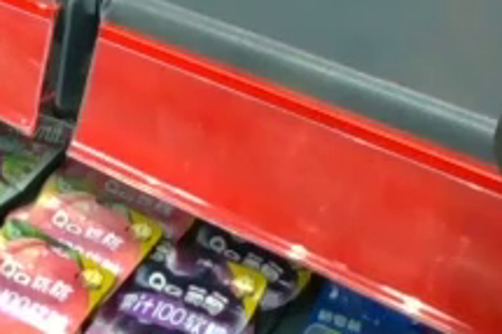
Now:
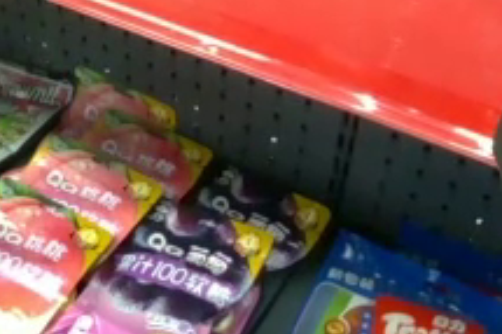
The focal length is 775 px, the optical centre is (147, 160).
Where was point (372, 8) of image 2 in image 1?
[337, 193]
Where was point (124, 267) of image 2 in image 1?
[126, 307]
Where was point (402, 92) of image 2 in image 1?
[362, 261]
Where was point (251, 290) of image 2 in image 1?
[245, 330]
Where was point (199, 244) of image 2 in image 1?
[197, 284]
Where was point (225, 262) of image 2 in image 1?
[221, 302]
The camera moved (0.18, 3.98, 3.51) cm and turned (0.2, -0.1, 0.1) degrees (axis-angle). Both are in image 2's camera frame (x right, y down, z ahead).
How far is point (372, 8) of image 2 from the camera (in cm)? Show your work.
Same point in image 1: (337, 193)
Lens distortion: small
With the camera's turn undone = (337, 193) rotated by (-0.2, 0.1, -0.1) degrees = (339, 195)
Shift in y = 195 - 8 = 187 px
Pixels from centre = 195 - 160 = 35 px
Depth = (focal length * move down - pixels from centre * move ahead) / shift = (775 * 3.98 - 35 * 3.51) / 187 = (3084.5 - 122.85) / 187 = 2961.65 / 187 = 15.8 cm
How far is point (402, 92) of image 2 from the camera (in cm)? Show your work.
Same point in image 1: (362, 261)
Lens distortion: small
With the camera's turn undone = (362, 261) rotated by (-0.2, 0.1, -0.1) degrees = (364, 263)
Shift in y = 263 - 92 = 171 px
Pixels from centre = 263 - 160 = 103 px
Depth = (focal length * move down - pixels from centre * move ahead) / shift = (775 * 3.98 - 103 * 3.51) / 171 = (3084.5 - 361.53) / 171 = 2722.97 / 171 = 15.9 cm
